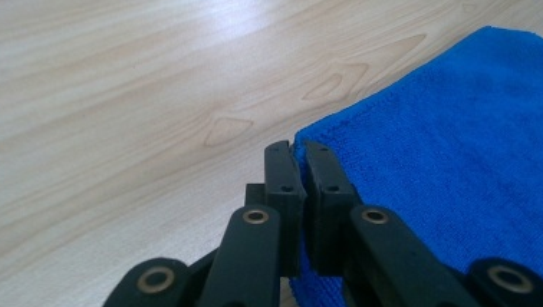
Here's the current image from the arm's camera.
Operator: How far away from the viewer does the spot at pixel (69, 296) sit?
Robot: 121 millimetres
Operator: ok so the spot at pixel (381, 5) and the spot at pixel (59, 151), which one is further away from the camera in this shot
Robot: the spot at pixel (381, 5)
Operator: Ranking the spot at pixel (196, 135) and the spot at pixel (201, 43) by distance from the camera, which comes out farther?
Robot: the spot at pixel (201, 43)
Operator: What's the length of the vector from the spot at pixel (381, 5) to the spot at pixel (69, 296)?
Robot: 288 millimetres
Operator: How far back from the lens is the spot at pixel (10, 55)?
Robot: 171 millimetres
